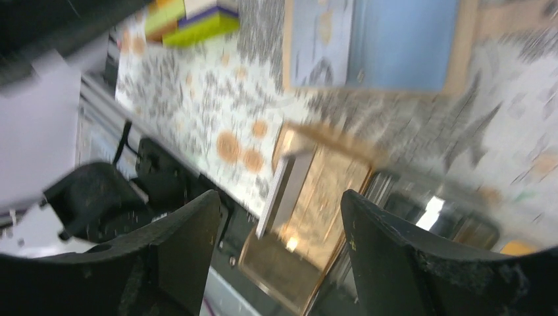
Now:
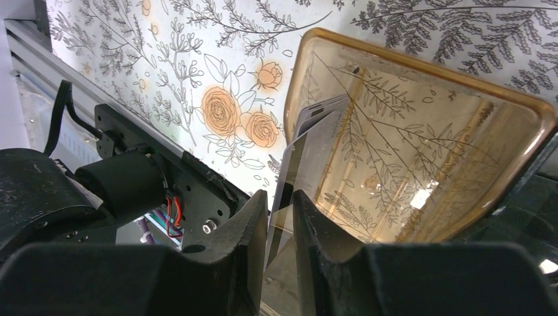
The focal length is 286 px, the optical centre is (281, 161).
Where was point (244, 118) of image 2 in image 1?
[242, 153]
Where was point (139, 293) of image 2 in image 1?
on the gripper
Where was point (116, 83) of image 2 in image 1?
[159, 123]
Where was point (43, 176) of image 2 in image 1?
[117, 178]
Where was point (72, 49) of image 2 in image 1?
[130, 98]
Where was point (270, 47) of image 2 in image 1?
[260, 113]
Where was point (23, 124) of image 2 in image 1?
[74, 146]
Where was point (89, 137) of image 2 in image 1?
[129, 159]
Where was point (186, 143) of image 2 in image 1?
[203, 167]
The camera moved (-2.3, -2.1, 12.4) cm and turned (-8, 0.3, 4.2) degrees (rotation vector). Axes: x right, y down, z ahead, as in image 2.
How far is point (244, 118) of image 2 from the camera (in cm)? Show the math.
In image 1: (242, 153)
Lens distortion: small
Without the rotation = (242, 153) rotated by (8, -0.3, -4.2) degrees = (238, 116)
Parallax in x = 238 - 244 = -6 px, too small to triangulate
Depth by eye ≈ 21.5 cm
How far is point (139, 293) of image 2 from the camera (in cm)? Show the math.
In image 1: it moves with the camera, so can't triangulate
Depth by eye ≈ 3.0 cm
